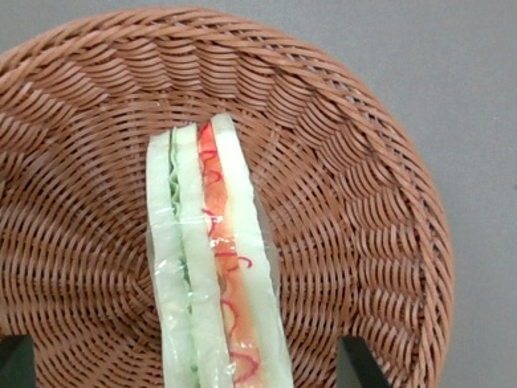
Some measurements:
In this image, how far are the gripper's fingertips from the sandwich seen at (212, 280)? Answer: 5.2 cm
Which direction along the image's vertical axis must the gripper shift to point at the reddish-brown wicker basket seen at (0, 201)? Answer: up
Looking at the gripper, is the reddish-brown wicker basket seen at (0, 201) off to its left or its right? Answer: left
Depth to the reddish-brown wicker basket seen at (0, 201), please. Answer: 29.7 cm
